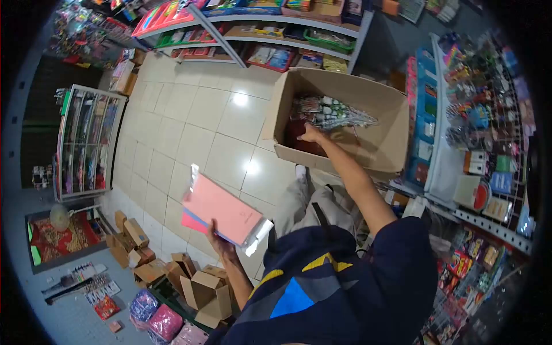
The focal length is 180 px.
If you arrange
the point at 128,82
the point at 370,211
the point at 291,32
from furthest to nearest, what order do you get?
the point at 128,82, the point at 291,32, the point at 370,211

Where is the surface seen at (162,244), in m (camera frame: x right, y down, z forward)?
(-1.251, 0.798, 1.670)

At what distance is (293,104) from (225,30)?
0.792 metres

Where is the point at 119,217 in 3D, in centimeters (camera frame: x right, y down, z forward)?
(-212.5, 58.7, 176.2)

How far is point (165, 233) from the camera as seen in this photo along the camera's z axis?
5.333 feet

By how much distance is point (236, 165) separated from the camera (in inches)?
58.97

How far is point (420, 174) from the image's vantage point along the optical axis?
2.006 feet

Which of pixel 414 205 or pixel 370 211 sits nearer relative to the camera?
pixel 370 211

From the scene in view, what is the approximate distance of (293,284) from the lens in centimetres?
28.9

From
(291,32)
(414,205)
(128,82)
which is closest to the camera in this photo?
(414,205)

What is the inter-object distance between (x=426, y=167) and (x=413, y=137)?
0.164 meters

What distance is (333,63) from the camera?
103.0 centimetres

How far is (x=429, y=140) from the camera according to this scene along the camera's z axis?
0.585m

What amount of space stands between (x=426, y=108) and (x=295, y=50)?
104.5cm

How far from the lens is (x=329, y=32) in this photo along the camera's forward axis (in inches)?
25.95

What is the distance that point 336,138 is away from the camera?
865 mm

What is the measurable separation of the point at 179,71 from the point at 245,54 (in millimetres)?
833

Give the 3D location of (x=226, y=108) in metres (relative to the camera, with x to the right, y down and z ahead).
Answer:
(-0.398, -0.613, 1.508)

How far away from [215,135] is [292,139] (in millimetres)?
947

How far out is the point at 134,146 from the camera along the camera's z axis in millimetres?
1764

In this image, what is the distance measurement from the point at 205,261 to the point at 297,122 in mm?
1584

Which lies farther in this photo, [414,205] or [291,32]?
[291,32]
